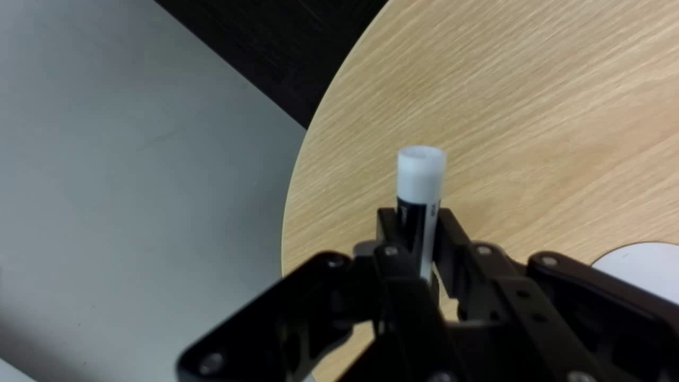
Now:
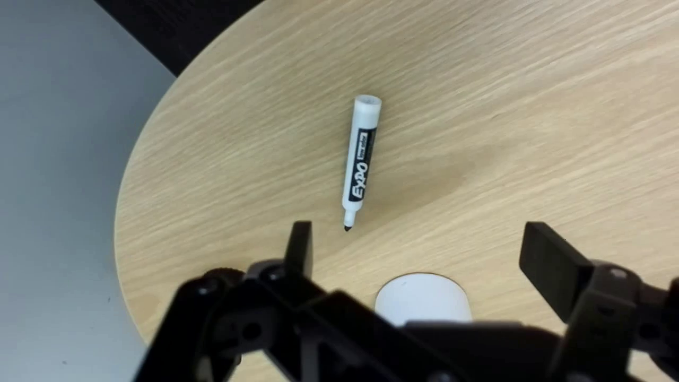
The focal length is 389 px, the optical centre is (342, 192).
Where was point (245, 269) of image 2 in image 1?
hidden
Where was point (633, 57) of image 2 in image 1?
out of view
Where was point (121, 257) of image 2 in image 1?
[289, 250]
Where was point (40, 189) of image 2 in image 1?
[193, 210]
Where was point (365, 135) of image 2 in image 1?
moved
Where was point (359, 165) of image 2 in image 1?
moved
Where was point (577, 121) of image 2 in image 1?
out of view
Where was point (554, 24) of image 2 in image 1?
out of view
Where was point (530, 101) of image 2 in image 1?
out of view
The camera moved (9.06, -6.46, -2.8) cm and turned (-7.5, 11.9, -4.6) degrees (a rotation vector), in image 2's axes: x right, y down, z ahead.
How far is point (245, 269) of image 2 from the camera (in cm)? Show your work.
Same point in image 1: hidden, so can't triangulate
Depth ≈ 38.6 cm
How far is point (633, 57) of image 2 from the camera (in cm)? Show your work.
Same point in image 1: out of view, so can't triangulate
Depth ≈ 25.2 cm
